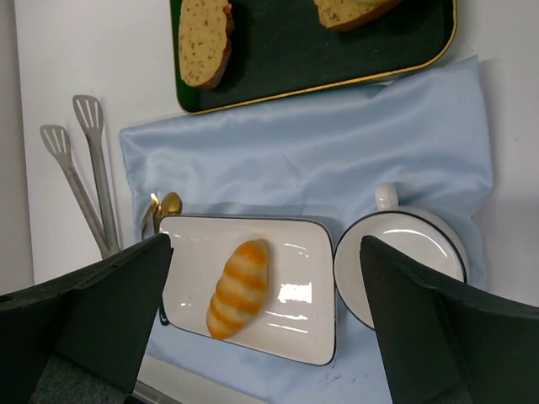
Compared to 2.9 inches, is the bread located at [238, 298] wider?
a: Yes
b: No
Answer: b: No
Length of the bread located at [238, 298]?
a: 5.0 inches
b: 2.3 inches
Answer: a: 5.0 inches
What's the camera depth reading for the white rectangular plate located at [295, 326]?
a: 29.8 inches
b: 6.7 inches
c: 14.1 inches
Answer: c: 14.1 inches
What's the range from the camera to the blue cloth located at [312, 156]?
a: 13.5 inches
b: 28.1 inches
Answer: a: 13.5 inches
